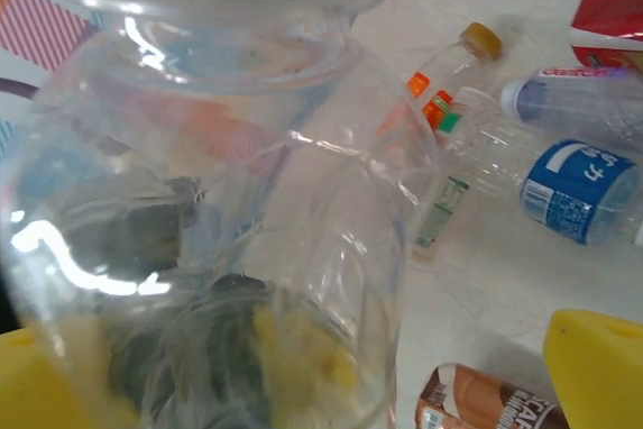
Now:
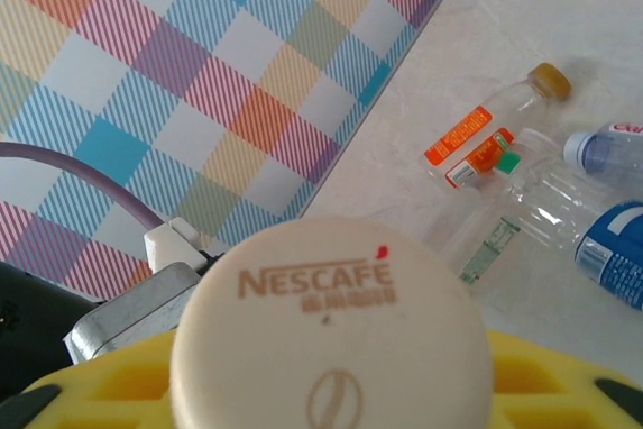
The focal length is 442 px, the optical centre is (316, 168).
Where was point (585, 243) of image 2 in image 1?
[527, 185]
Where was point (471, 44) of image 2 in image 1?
[406, 17]
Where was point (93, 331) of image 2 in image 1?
moved
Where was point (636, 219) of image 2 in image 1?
[572, 155]
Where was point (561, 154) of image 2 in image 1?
[498, 106]
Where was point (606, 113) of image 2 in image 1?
[537, 65]
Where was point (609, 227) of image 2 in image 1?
[548, 166]
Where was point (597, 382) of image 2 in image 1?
on the gripper
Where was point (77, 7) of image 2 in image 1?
out of view
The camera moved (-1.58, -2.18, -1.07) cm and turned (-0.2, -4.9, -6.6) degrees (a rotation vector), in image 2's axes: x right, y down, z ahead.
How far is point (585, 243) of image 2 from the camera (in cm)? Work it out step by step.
Same point in image 1: (527, 185)
Lens distortion: small
Corrected for the turn = (527, 185) rotated by (0.2, 4.9, 6.6) degrees = (572, 212)
Parallax in y = 212 - 243 = -31 px
Pixels from centre = 212 - 168 = 44 px
Depth = (focal length * move down - pixels from centre * move ahead) / parallax = (442 * (-2.18) - 44 * (-1.07)) / (-31) = (-963.56 - (-47.08)) / (-31) = -916.48 / (-31) = 29.6 cm
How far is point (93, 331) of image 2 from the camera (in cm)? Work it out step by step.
Same point in image 1: it moved, so can't triangulate
Depth by eye: about 13.3 cm
